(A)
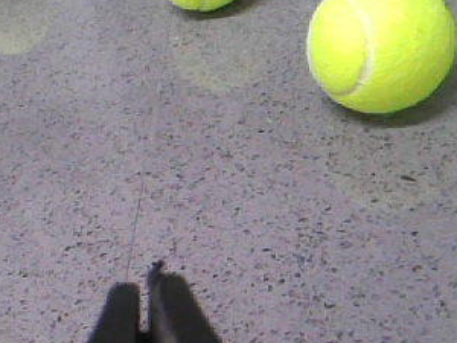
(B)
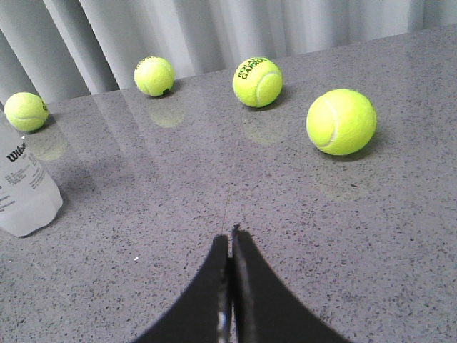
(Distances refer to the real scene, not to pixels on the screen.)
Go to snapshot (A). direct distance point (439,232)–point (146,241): 12.1 cm
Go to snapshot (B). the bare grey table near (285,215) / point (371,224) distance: 7.1 cm
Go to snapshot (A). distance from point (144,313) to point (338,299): 10.7 cm
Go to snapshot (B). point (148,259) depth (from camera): 31.7 cm
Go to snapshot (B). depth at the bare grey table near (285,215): 31.8 cm
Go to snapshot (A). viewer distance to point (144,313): 21.1 cm
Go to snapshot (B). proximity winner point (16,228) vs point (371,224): Point (371,224)
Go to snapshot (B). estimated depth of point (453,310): 22.1 cm
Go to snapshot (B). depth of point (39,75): 71.4 cm
